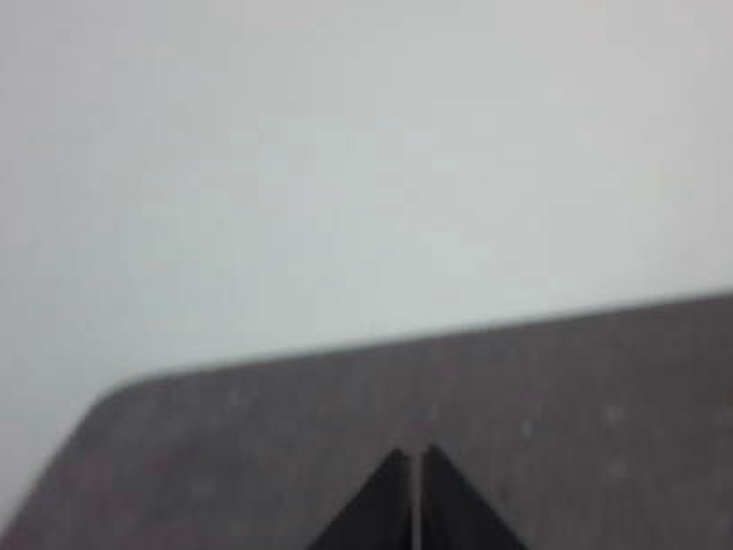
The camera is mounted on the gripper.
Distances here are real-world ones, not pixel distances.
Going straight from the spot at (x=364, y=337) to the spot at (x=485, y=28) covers 301 mm.
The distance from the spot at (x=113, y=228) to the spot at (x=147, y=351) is 121 mm.
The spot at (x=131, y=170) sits 723 mm from the camera.
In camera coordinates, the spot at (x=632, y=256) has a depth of 759 mm.
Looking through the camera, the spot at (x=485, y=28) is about 688 mm away.
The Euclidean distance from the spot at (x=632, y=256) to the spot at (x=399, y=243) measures 221 mm.
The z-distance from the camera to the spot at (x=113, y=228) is 740 mm.
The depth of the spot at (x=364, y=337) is 780 mm.
